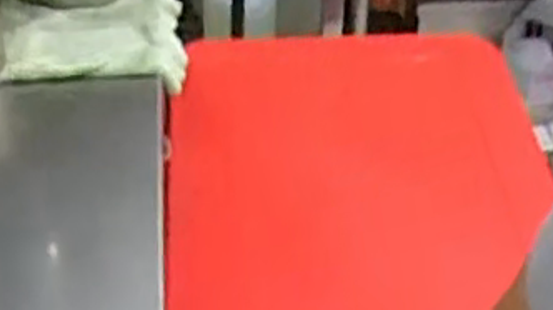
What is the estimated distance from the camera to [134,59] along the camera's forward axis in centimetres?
100.3

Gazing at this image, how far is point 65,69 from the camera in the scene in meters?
1.000

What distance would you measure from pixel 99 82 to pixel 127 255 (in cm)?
17.4

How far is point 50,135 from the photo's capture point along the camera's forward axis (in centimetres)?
101.4

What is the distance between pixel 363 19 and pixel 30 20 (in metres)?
1.487

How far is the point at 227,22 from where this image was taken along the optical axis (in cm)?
295.3

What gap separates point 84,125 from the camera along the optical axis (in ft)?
3.348

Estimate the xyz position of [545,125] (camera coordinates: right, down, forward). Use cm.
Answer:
(62.7, -6.8, 253.6)

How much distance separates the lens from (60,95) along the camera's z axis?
1005 mm

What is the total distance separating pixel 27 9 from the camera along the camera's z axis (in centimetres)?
104.1

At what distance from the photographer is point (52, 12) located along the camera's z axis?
1049 mm

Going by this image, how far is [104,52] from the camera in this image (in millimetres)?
1011

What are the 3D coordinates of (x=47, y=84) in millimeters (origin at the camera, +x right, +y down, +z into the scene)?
(-220, -68, 998)

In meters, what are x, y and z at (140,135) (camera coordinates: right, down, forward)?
(-0.136, -0.019, 1.047)

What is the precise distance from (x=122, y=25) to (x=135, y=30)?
0.051 feet

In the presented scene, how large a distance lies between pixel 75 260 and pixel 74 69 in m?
0.191
